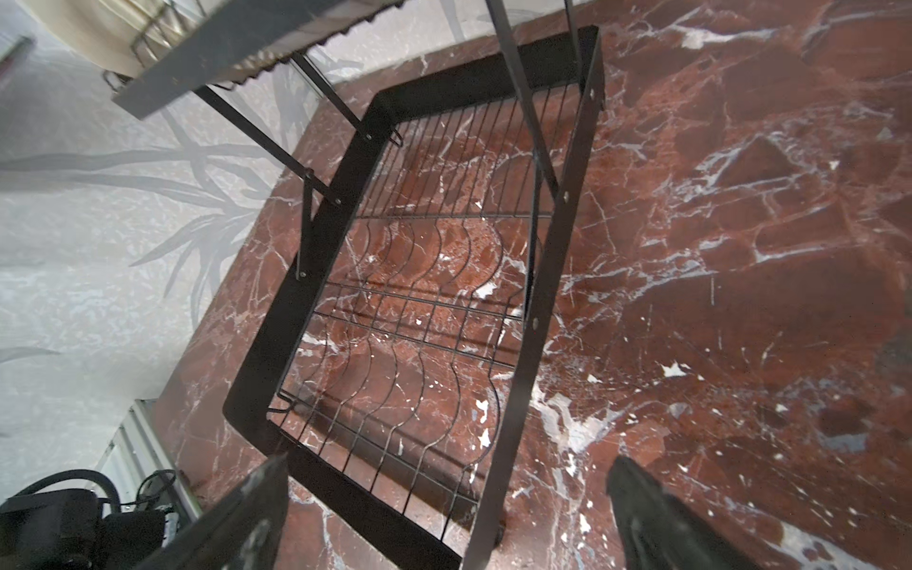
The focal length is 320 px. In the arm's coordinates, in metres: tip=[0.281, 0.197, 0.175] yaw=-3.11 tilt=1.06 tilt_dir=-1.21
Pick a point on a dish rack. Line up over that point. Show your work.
Dish rack: at (384, 381)
Where the gripper would land: (567, 474)
Error right in the picture ≈ -0.168 m
Error up in the picture ≈ 0.078 m
Picture right, in the arm's axes = (cos(yaw), sin(yaw)) = (cos(-3.11), sin(-3.11)) = (-1.000, -0.032)
Picture up, in the arm's axes = (-sin(yaw), cos(yaw)) = (0.032, -1.000)
Move = error right × picture right + error up × picture up = -0.168 × (-1.000, -0.032) + 0.078 × (0.032, -1.000) = (0.170, -0.073) m
New position = tip + move = (0.281, 0.197) + (0.170, -0.073) = (0.451, 0.124) m
Length of the move = √(0.170² + (-0.073)²) = 0.185 m
Lined up before the move (within 0.02 m)? 0.185 ≥ 0.02, so no
